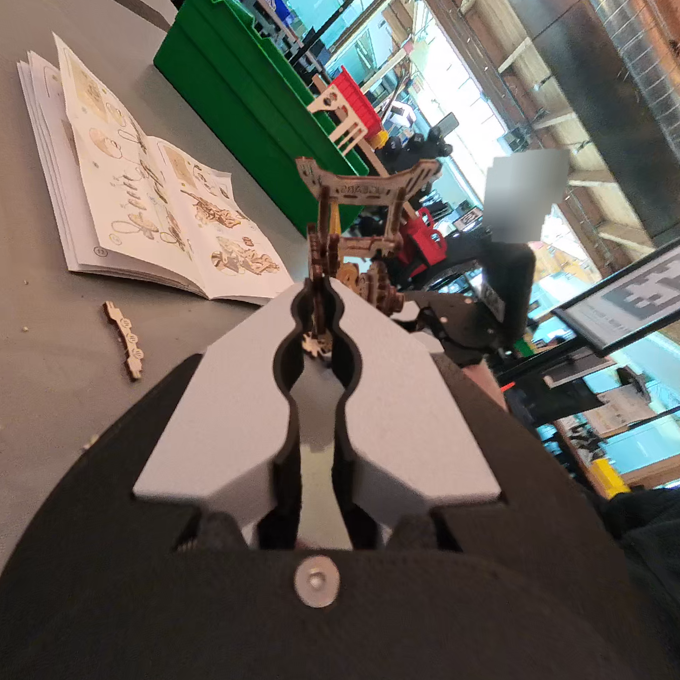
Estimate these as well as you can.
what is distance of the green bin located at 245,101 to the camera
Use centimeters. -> 39.6
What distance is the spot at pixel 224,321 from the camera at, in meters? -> 0.248
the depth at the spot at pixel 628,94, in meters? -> 3.411
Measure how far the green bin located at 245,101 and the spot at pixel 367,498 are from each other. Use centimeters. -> 45.2
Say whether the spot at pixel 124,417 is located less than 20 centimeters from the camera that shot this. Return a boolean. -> true
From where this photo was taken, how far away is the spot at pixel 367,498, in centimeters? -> 7.3
